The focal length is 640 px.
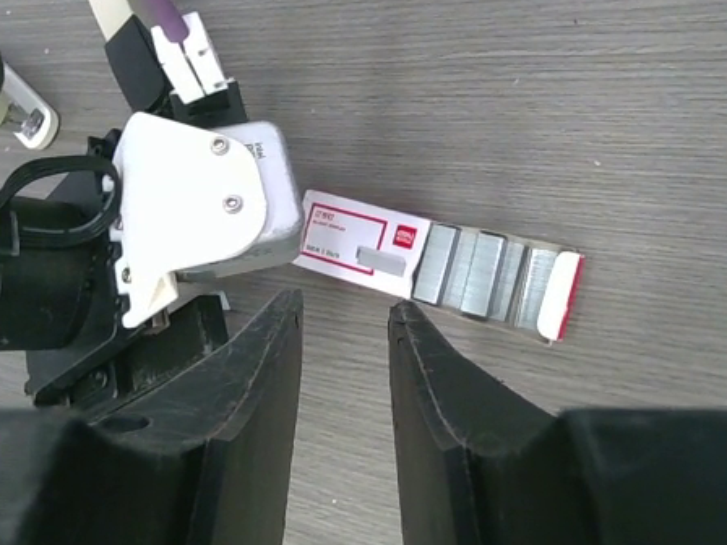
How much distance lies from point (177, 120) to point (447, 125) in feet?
0.483

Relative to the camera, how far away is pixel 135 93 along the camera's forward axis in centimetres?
30.5

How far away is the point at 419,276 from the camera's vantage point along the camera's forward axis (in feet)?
0.956

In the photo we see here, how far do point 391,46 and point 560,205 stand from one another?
117 mm

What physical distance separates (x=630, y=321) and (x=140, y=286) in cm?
19.3

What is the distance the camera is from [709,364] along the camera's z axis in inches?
9.93

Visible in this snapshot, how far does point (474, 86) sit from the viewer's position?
29.7 centimetres

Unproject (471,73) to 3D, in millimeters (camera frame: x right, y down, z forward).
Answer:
(51, -94, 297)

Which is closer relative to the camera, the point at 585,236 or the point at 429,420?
the point at 429,420

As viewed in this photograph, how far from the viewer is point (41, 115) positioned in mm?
401

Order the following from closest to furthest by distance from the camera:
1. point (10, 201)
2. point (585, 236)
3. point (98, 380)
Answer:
point (10, 201)
point (98, 380)
point (585, 236)

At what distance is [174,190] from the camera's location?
185mm

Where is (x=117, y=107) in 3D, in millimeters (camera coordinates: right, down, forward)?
(-154, -103, 389)

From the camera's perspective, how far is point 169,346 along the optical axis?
9.14 inches

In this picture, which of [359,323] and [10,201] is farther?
[359,323]

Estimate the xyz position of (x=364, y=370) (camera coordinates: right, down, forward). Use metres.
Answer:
(0.000, 0.047, 0.312)

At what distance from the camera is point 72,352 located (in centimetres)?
23.0

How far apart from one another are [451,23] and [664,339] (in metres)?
0.173

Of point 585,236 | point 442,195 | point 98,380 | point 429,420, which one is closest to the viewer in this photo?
point 429,420

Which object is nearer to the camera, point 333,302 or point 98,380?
point 98,380

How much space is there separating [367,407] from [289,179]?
0.154 meters

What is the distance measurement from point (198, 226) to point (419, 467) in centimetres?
12.1

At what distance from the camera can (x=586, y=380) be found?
271mm
